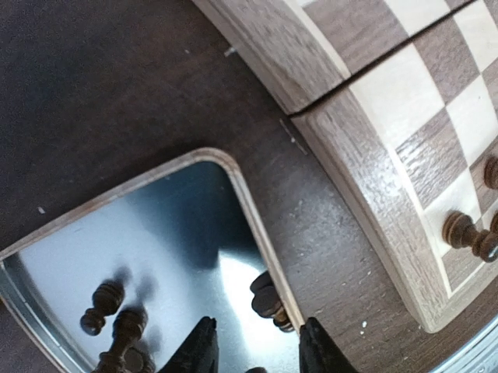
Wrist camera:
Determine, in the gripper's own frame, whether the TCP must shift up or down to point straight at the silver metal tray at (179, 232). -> Up
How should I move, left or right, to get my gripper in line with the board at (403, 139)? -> Right
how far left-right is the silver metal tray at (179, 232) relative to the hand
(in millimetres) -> 35 millimetres left
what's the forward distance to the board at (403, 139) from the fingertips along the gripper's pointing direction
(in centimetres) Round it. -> 2 centimetres
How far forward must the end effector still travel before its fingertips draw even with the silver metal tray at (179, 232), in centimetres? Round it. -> 3 centimetres
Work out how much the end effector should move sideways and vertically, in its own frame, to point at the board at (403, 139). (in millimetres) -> 51 millimetres right, then 70 millimetres up
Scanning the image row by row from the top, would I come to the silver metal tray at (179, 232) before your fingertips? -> Yes
